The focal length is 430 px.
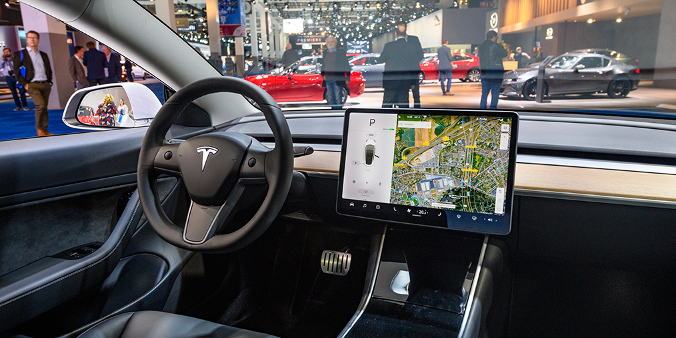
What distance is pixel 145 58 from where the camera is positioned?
1627 mm

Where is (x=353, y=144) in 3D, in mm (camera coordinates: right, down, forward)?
(54, -88, 1534)

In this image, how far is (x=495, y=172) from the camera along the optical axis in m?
1.38

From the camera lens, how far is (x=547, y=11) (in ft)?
44.4

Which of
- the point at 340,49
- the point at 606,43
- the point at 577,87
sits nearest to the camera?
the point at 340,49

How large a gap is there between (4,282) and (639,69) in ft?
40.9

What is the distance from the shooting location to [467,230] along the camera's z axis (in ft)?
4.73

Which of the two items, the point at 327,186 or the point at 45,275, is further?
the point at 327,186

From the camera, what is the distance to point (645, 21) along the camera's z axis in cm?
1230

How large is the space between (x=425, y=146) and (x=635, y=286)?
100 cm

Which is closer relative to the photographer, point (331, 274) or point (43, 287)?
point (43, 287)

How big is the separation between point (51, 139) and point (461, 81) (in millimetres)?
9051

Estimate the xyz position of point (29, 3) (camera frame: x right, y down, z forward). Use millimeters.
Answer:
(-977, -524, 1347)

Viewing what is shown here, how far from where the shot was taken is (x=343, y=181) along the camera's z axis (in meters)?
1.56

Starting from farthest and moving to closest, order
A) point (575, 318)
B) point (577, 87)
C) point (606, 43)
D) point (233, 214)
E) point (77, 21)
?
point (606, 43)
point (577, 87)
point (575, 318)
point (77, 21)
point (233, 214)

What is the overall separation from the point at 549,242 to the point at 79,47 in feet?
13.3

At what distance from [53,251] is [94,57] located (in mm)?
1932

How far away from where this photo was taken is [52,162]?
139cm

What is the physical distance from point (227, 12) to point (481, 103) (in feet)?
25.9

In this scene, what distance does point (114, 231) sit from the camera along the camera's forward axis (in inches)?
62.8

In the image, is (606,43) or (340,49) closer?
(340,49)

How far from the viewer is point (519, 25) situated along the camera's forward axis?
12797 mm

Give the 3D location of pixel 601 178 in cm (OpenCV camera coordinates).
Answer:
(91, 3, 146)
